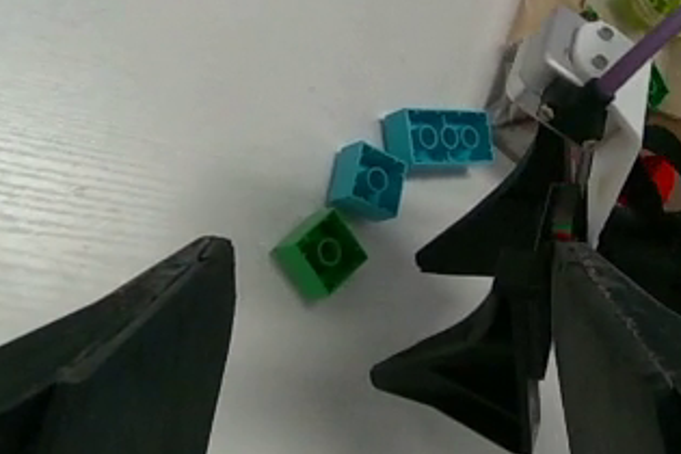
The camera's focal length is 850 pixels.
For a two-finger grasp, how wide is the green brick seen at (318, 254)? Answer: 38 millimetres
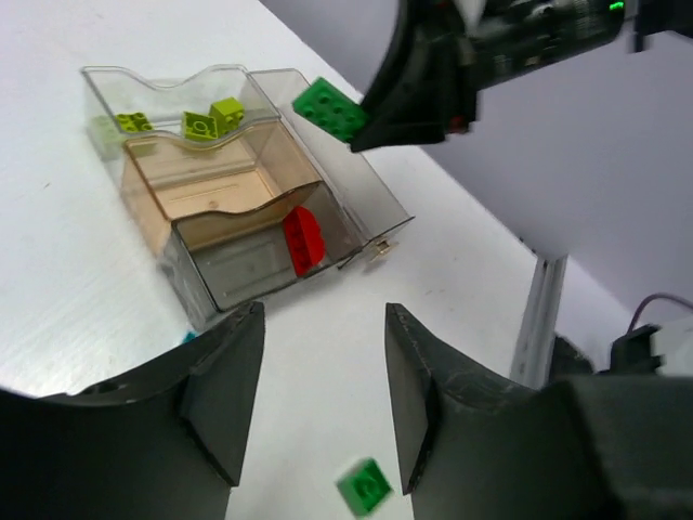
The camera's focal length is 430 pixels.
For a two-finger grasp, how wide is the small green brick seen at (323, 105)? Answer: 30 millimetres
